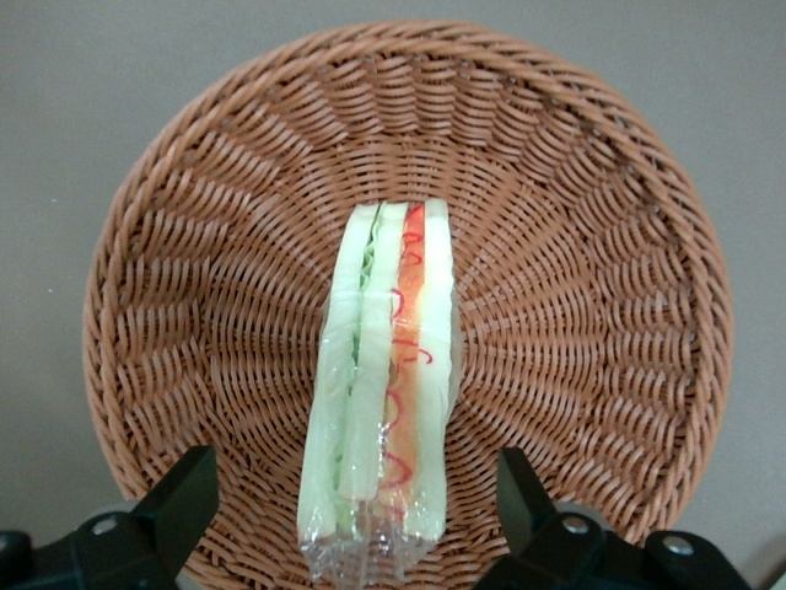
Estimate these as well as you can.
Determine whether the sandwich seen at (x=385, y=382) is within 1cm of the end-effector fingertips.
no
